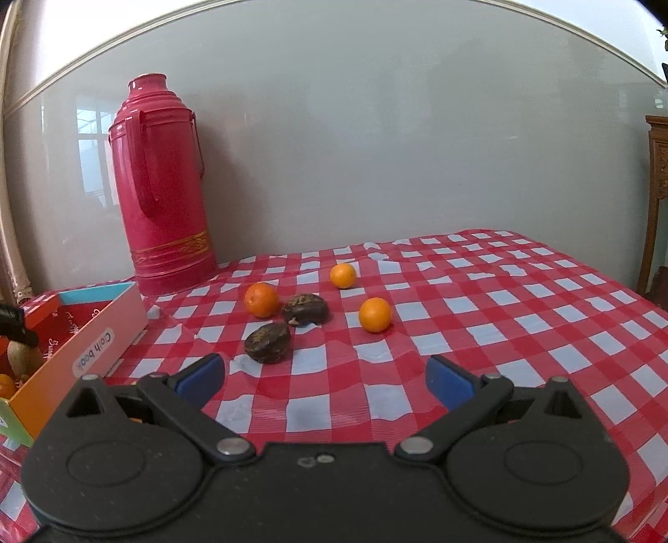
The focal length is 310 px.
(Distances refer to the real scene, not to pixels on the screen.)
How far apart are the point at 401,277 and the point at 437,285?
0.053 meters

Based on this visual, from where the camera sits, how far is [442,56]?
0.451 m

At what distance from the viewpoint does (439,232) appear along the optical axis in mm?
578

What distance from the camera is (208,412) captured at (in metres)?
0.207

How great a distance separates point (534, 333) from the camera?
239 mm

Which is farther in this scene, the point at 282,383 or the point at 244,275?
the point at 244,275

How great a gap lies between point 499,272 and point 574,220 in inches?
17.54

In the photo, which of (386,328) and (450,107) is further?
(450,107)

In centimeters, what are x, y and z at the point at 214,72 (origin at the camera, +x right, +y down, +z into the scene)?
(-20.8, -39.4, 45.3)

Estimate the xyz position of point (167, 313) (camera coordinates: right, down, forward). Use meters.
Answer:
(-0.212, 0.040, 0.376)

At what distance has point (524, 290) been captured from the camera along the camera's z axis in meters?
0.318

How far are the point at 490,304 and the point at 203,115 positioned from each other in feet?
1.826

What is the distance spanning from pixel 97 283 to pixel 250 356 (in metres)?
0.574

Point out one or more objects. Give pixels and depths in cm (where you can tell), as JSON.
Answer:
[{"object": "wooden stand", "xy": [658, 188]}, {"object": "box", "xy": [100, 334], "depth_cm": 24.9}]

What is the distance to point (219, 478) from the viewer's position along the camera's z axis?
0.153 feet

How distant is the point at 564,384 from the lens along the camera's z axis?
0.237 ft

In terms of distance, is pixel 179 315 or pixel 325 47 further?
pixel 325 47

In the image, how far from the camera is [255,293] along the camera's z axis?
0.328m
